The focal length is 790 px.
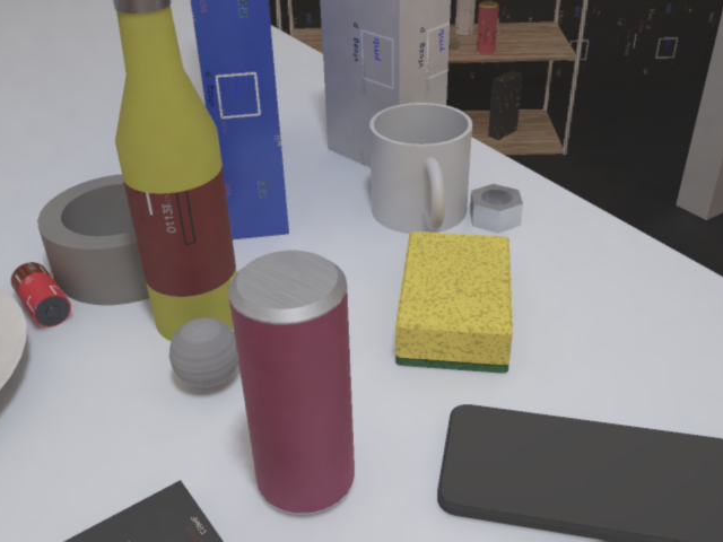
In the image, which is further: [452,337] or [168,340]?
[168,340]

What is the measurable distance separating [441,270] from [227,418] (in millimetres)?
170

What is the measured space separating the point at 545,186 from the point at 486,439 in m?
0.31

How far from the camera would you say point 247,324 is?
33.7 cm

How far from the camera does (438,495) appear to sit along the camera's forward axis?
0.41m

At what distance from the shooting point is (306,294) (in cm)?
33.9

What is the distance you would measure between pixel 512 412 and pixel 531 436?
0.065 feet

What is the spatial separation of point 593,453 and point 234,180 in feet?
1.06

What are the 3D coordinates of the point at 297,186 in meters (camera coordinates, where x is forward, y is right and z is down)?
(0.692, -0.056, -0.074)

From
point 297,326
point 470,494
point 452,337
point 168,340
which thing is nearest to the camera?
point 297,326

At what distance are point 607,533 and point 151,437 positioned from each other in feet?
0.83

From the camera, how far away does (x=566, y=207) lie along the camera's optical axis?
2.143ft

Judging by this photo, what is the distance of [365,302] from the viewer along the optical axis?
1.816 ft

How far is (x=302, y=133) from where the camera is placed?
78.1 centimetres

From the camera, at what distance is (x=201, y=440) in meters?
0.45

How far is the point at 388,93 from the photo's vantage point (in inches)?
25.92

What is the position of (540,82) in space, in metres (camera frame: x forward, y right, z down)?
(2.770, 0.627, -0.660)

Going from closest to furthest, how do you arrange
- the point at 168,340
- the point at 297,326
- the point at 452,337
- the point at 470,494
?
the point at 297,326
the point at 470,494
the point at 452,337
the point at 168,340

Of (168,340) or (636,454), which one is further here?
(168,340)

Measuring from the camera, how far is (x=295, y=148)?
755mm

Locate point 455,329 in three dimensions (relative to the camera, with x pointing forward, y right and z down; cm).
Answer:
(47.5, 5.7, 3.5)

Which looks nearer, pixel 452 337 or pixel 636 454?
pixel 636 454

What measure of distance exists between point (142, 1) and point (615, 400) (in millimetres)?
347
